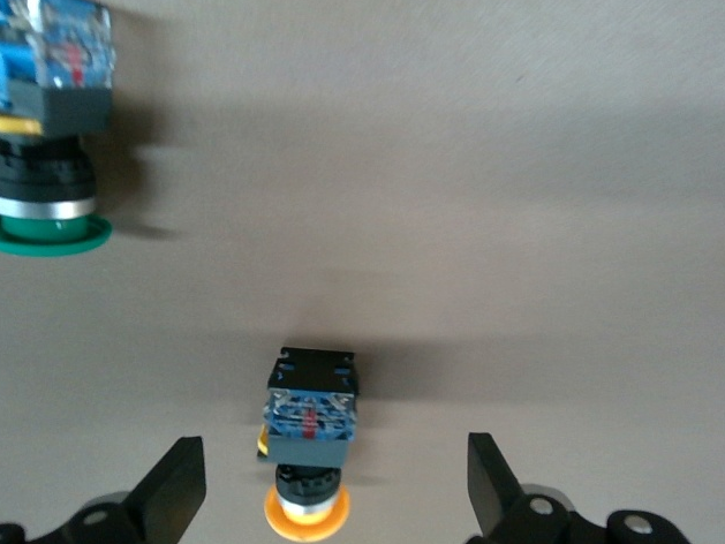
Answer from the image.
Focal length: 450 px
depth to pixel column 492, row 448:
5.3 in.
farthest of pixel column 253, row 391 and pixel column 459, row 12:
Pixel column 253, row 391.
shallower of pixel column 223, row 469 and pixel column 324, row 136:
Pixel column 324, row 136.
Euclidean pixel column 324, row 136–pixel column 253, row 391:
4.6 in.
viewer distance to pixel column 271, row 159:
6.4 in.
